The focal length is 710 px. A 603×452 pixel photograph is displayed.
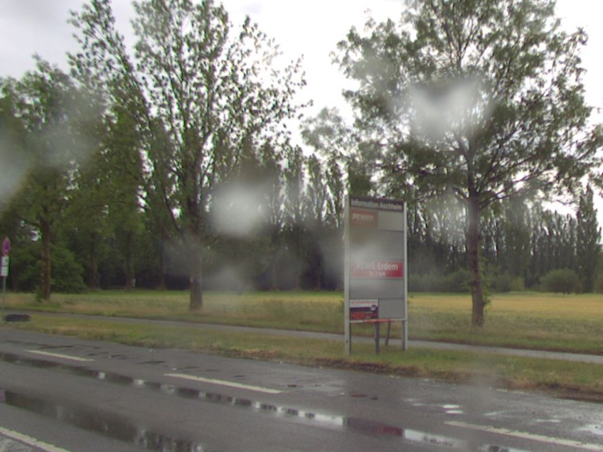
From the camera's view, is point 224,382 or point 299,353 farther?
point 299,353

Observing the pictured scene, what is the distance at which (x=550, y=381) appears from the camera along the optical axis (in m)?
10.6

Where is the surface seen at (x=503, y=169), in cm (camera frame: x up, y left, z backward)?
(157, -572, -1956)

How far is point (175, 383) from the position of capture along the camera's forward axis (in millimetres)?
11331

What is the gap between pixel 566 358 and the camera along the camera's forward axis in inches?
528

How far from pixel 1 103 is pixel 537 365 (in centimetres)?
3825

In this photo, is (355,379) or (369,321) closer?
(355,379)

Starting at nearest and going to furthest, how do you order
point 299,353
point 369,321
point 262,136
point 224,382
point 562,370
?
point 224,382 → point 562,370 → point 369,321 → point 299,353 → point 262,136

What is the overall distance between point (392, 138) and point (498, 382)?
37.8ft

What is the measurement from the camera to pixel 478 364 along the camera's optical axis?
44.9 feet

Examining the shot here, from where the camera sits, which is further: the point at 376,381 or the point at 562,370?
the point at 562,370

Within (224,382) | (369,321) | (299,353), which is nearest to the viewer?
(224,382)

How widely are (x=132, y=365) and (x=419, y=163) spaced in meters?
8.86

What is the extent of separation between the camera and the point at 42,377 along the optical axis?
11956mm

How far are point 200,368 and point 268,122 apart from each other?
82.0 feet

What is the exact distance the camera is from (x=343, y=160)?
66.3ft

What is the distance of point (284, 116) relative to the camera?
110 ft

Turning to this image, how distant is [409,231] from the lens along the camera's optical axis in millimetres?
15753

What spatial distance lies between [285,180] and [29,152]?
550 inches

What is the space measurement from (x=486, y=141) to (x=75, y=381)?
13537 mm

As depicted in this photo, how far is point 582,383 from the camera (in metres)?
10.4

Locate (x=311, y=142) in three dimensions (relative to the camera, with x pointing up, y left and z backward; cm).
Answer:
(245, -37, -2190)

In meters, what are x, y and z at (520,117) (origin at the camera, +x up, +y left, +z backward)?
(2.62, -5.41, -17.04)
